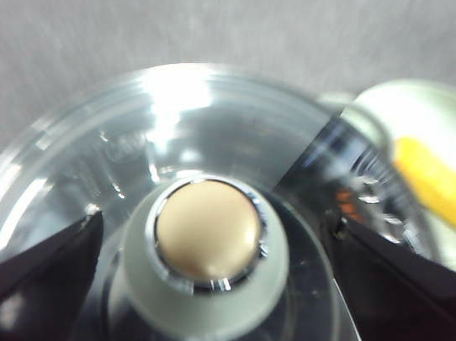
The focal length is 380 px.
How far should the jaws open to grab the knob (cm)? Roughly is fine.
=> 4 centimeters
how far away is the knob from the camera in this shot
(Unit: cm) Roughly is fine.
=> 14 centimeters
